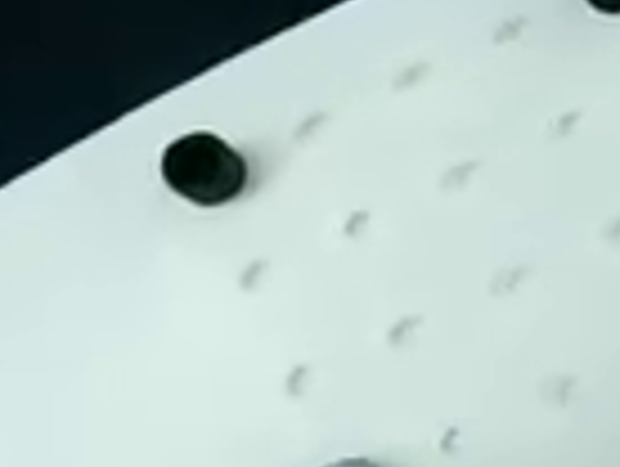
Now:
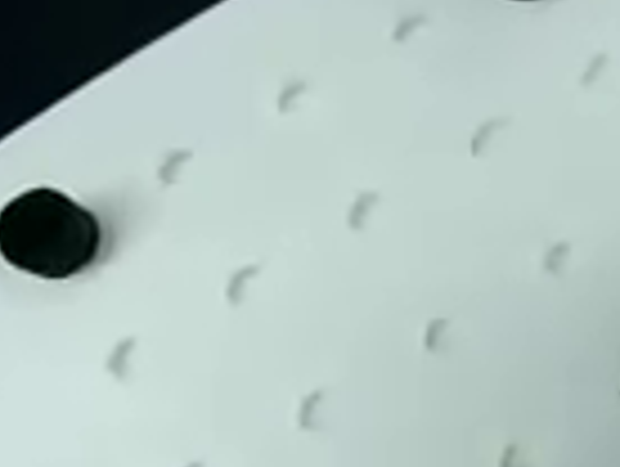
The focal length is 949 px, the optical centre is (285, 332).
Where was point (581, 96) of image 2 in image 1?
out of view
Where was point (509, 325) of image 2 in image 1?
[569, 280]
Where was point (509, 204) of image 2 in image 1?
[580, 181]
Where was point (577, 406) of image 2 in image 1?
[618, 353]
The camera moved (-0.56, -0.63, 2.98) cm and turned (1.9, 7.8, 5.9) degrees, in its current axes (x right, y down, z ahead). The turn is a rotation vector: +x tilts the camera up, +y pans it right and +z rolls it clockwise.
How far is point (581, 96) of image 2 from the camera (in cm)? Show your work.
Match in image 1: out of view, so can't triangulate
Depth ≈ 12.9 cm
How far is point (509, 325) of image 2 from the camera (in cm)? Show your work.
Match in image 1: (569, 280)
Lens distortion: too large to triangulate
Depth ≈ 12.8 cm
